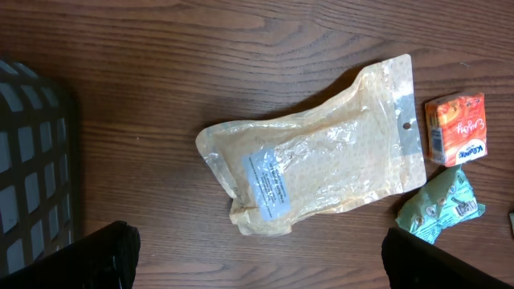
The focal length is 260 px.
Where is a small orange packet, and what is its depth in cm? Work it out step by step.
Pixel: (455, 111)
Endpoints: (454, 95), (459, 163)
Span in the image = sqrt((459 - 454)**2 + (163 - 95)**2) = 68 px
Actual span ~ 7.7 cm
Depth = focal length * actual span / span in the image = 260 * 7.7 / 68 = 29.4 cm
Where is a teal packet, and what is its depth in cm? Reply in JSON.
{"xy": [443, 205], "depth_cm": 29.5}
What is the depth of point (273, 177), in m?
0.256
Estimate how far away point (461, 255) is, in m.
0.361
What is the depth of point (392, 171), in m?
0.297
